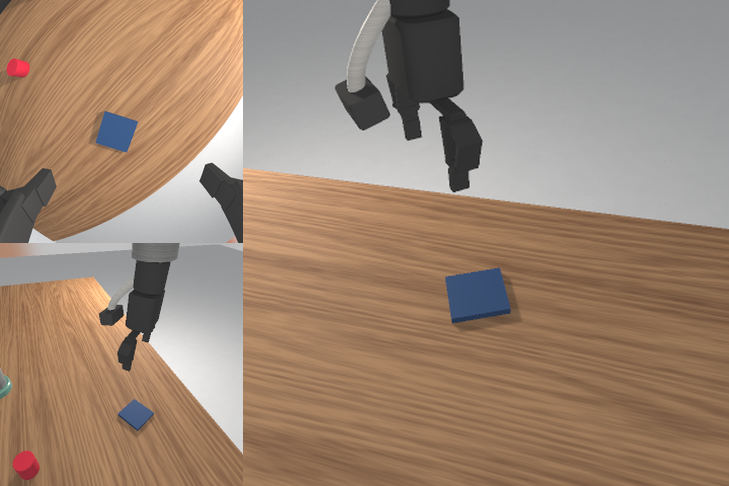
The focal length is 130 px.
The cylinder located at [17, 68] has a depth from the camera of 19.2 centimeters.
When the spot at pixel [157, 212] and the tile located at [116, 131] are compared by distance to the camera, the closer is the tile located at [116, 131].
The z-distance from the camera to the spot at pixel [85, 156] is 27.2 centimeters.
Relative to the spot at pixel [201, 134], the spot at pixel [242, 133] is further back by 62.8 centimeters.
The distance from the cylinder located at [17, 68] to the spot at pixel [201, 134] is 43.4 centimeters.
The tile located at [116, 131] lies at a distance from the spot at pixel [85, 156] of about 9.4 centimeters.
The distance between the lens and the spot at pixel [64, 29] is 21.6 centimeters.
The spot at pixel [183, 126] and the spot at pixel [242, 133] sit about 126.3 centimeters from each other.
